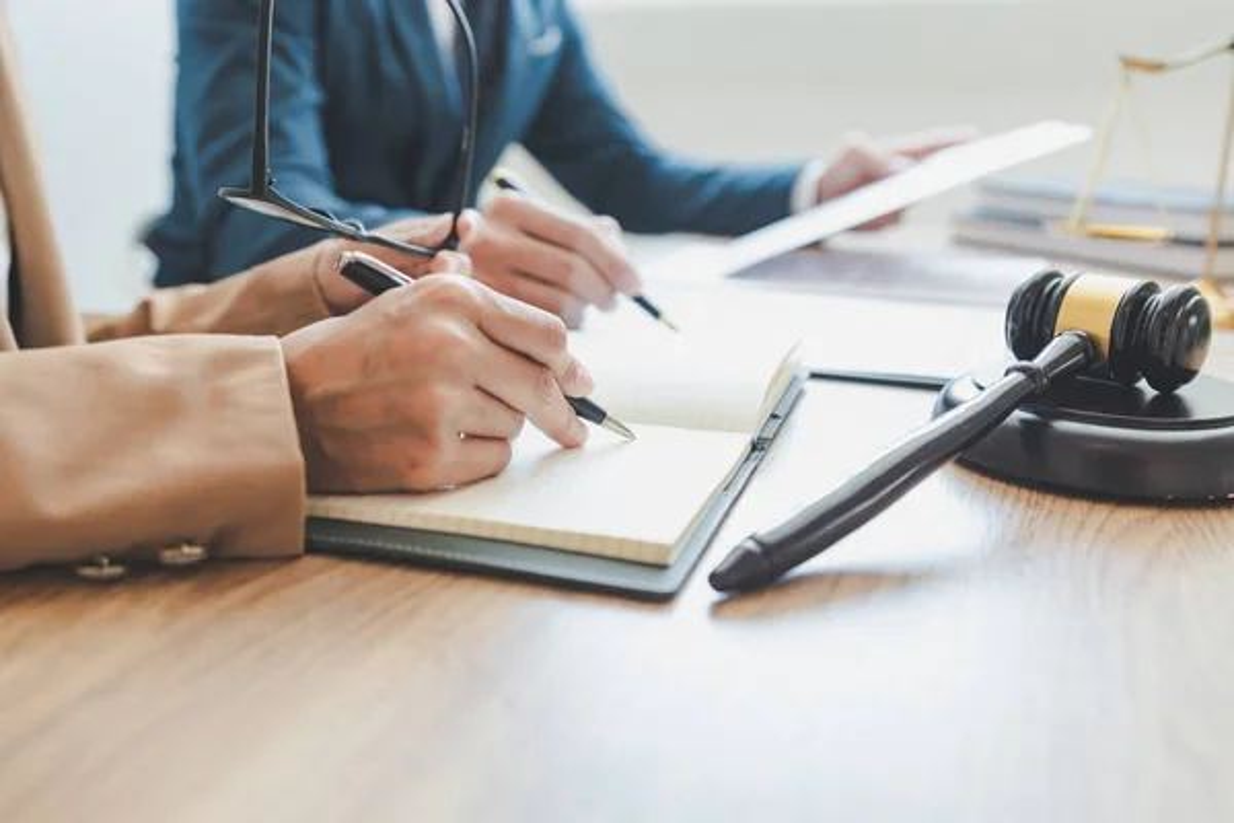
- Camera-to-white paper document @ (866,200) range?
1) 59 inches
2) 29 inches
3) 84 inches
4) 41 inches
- 4) 41 inches
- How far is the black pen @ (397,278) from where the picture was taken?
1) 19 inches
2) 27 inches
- 2) 27 inches
